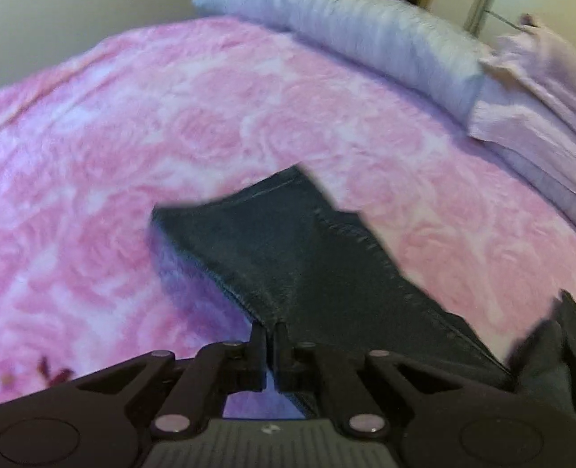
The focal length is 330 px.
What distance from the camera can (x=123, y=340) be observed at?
18.5cm

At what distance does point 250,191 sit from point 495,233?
12.20 inches

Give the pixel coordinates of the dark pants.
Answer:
(280, 254)

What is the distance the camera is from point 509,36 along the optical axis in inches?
15.43

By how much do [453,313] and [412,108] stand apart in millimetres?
394

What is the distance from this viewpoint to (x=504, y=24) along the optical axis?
129.9cm

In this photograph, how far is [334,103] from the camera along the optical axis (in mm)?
462

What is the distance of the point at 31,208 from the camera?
0.727ft

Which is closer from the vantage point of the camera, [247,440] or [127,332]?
[247,440]

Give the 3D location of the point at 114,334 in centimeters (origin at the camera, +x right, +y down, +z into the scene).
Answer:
(-11.1, 6.5, 18.5)

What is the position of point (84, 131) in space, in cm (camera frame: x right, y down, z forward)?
(-21.9, -11.3, 29.8)

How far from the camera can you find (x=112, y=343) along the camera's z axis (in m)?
0.181

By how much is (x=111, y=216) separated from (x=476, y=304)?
1.131 feet

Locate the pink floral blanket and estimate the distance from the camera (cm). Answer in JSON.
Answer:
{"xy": [79, 165], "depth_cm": 26.6}

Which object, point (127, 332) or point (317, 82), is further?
point (317, 82)

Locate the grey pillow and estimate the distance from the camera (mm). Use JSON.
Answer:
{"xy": [369, 41], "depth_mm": 531}

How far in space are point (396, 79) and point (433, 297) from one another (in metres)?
0.465

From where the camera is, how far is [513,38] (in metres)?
0.388

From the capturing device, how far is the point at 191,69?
0.433 m

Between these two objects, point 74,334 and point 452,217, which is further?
point 452,217
